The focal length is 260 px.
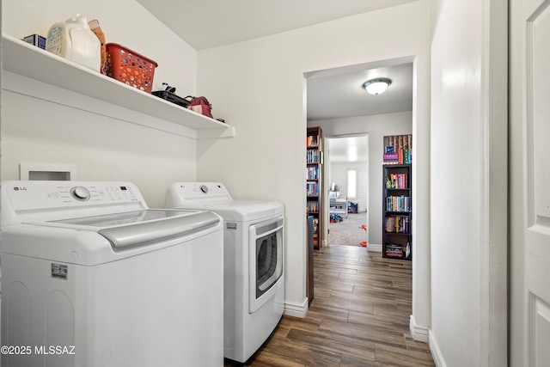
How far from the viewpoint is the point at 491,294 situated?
0.90m

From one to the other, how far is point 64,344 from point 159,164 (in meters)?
1.47

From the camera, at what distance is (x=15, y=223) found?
98cm

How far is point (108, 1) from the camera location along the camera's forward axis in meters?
1.67

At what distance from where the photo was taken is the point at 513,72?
0.86 m

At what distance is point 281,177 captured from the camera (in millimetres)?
2188

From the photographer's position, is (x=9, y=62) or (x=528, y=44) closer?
(x=528, y=44)

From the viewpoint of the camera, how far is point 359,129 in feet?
15.0

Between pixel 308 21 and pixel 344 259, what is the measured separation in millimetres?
3068

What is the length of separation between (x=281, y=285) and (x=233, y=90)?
5.67 feet

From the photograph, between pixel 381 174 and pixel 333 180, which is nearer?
pixel 381 174

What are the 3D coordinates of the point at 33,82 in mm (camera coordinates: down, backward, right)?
(-500, -1304, -1199)

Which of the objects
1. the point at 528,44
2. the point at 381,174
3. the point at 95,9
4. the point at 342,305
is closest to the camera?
the point at 528,44

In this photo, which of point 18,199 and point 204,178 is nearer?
point 18,199

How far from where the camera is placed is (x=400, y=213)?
13.2 ft

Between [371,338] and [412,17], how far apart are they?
2.29 metres

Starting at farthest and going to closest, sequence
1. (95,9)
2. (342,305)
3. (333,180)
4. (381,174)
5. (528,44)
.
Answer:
1. (333,180)
2. (381,174)
3. (342,305)
4. (95,9)
5. (528,44)

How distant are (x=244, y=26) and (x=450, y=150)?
178 cm

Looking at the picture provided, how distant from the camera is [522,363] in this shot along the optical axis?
813mm

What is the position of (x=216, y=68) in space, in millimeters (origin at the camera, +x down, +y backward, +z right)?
(-1081, -2461, -553)

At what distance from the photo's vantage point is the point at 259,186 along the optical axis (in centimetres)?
227

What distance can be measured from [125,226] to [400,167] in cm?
393

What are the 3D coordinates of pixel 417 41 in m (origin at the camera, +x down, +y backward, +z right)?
(-1.00, -1.85, 1.00)
